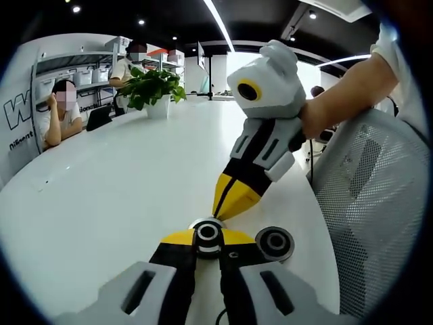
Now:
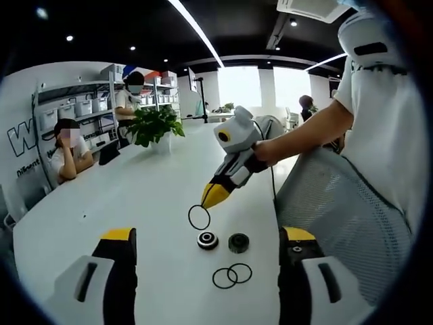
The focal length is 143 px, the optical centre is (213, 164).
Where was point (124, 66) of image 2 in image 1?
[130, 40]
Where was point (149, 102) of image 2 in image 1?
hidden
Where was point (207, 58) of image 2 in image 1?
[218, 40]
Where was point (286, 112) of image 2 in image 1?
hidden
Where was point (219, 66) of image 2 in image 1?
[229, 50]
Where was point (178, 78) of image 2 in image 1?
[186, 58]
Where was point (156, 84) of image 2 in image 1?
[162, 61]
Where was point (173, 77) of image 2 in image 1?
[180, 56]
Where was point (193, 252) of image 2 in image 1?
hidden
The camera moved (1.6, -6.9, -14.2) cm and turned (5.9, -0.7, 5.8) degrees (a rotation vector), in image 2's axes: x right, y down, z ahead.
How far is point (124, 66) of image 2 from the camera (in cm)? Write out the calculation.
Same point in image 1: (130, 40)
Lens distortion: too large to triangulate
Estimated depth ≈ 248.2 cm
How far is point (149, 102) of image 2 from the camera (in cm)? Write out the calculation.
Same point in image 1: hidden, so can't triangulate
Estimated depth ≈ 307.8 cm
